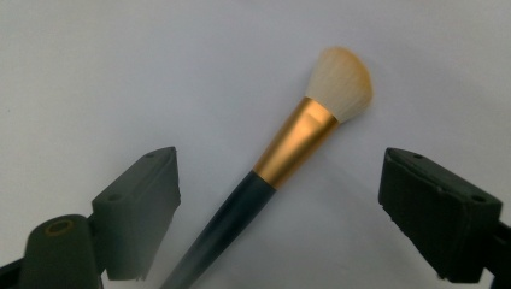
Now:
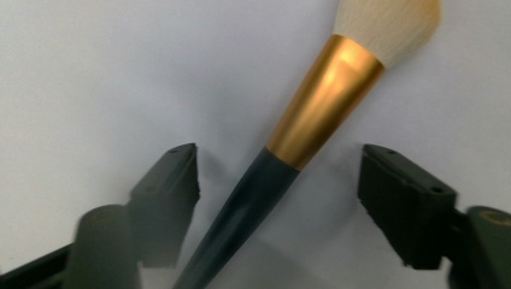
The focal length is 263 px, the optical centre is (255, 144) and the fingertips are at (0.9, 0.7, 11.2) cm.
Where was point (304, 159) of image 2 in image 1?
[279, 181]
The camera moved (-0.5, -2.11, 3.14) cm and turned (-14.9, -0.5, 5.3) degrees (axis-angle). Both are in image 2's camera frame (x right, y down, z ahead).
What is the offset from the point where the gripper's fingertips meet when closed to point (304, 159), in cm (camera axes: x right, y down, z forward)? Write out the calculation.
Same point in image 1: (279, 181)
Lens distortion: small
Corrected for the turn = (279, 181) rotated by (14.9, 0.5, -5.3) degrees = (281, 110)
Parallax in y = 110 − 159 = -49 px
Pixels from centre = 110 − 144 = -34 px
Depth = (focal length × move down − pixels from centre × move ahead) ÷ parallax = (263 × (-2.11) − (-34) × 3.14) ÷ (-49) = (-554.93 − (-106.76)) ÷ (-49) = -448.17 ÷ (-49) = 9.1 cm
Right of the camera = (x − centre x) × depth ÷ focal length = (304 − 255) × 9.1 ÷ 263 = 1.7 cm
Down from the camera = (y − centre y) × depth ÷ focal length = (159 − 144) × 9.1 ÷ 263 = 0.5 cm
From the fingertips = (right, down, depth) − fingertips = (1.7, 0.5, 9.1) − (0.9, 0.7, 11.2) = (0.8, -0.2, -2.1) cm
Would the fingertips close on that exact spot? yes
